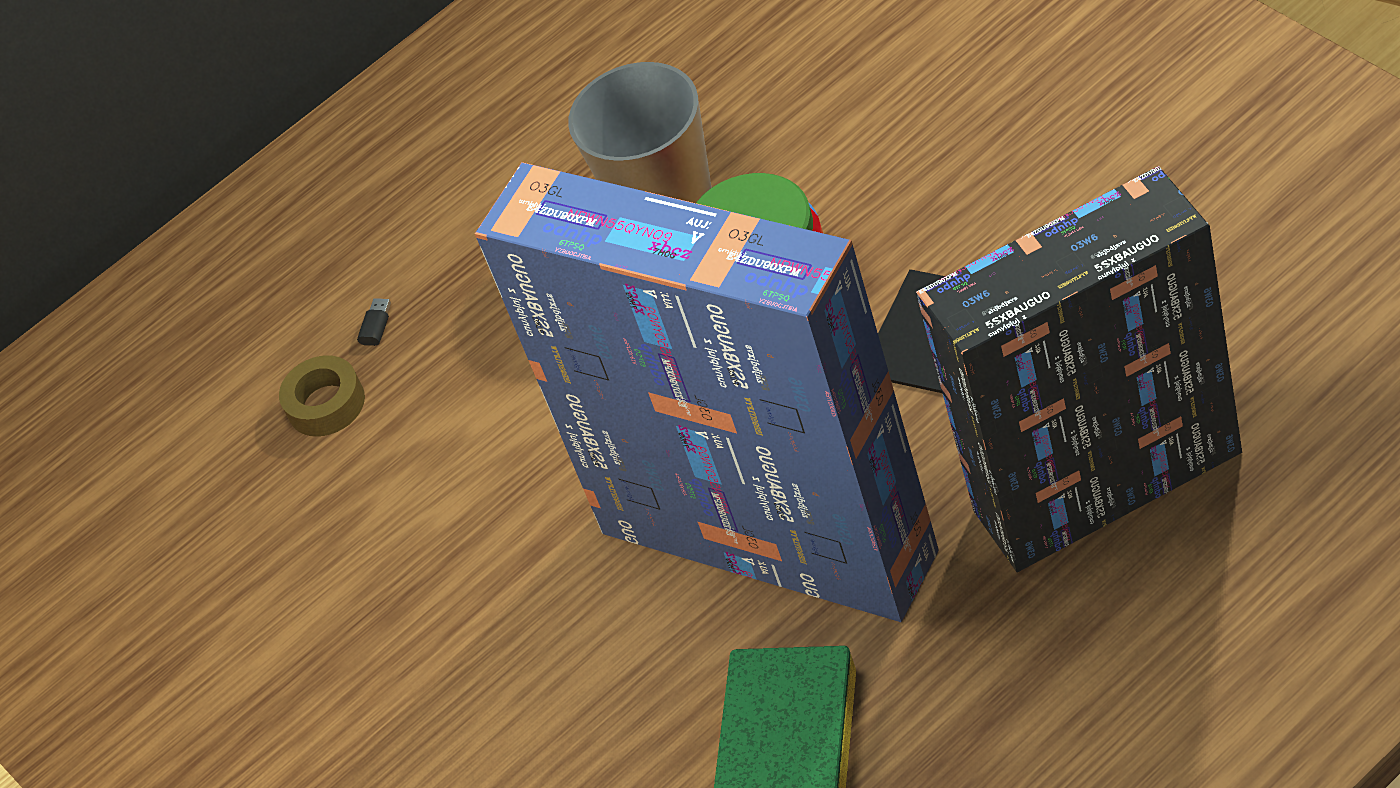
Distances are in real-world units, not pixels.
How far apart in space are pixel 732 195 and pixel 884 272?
126 millimetres

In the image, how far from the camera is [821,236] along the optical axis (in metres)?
1.651

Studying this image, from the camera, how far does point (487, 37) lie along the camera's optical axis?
224.6 centimetres

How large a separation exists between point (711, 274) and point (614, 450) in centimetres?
21.9

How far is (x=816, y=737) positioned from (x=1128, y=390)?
0.271m

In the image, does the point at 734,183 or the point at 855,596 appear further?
the point at 734,183

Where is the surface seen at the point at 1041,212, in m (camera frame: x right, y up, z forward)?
(0.226, 0.120, 2.020)

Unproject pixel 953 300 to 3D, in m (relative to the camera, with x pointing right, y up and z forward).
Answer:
(0.142, 0.052, 1.708)

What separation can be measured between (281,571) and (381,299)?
8.76 inches

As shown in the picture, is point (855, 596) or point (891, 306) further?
point (891, 306)

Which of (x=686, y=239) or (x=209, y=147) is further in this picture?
(x=209, y=147)

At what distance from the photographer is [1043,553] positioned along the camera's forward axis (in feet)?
6.048

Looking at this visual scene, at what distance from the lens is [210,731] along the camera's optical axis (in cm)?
190.8

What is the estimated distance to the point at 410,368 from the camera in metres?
2.060

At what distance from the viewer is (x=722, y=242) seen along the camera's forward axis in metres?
1.665

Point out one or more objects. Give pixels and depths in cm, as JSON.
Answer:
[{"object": "cup", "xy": [641, 126], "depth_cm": 206.7}]

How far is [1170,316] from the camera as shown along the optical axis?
1.741 m

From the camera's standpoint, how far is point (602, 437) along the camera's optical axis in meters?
1.832
